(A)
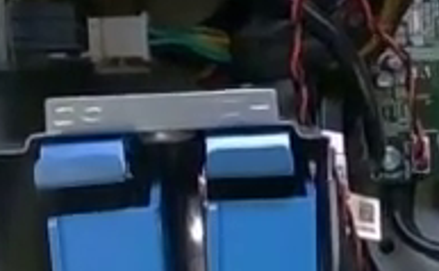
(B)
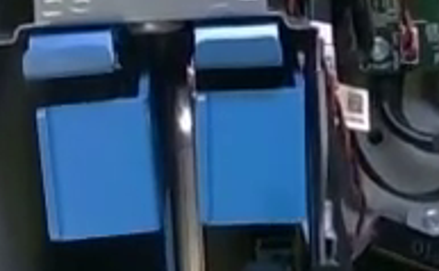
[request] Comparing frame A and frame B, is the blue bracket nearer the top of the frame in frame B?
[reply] yes
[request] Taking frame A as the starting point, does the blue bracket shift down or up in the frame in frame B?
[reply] up
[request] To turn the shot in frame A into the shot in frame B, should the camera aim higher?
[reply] no
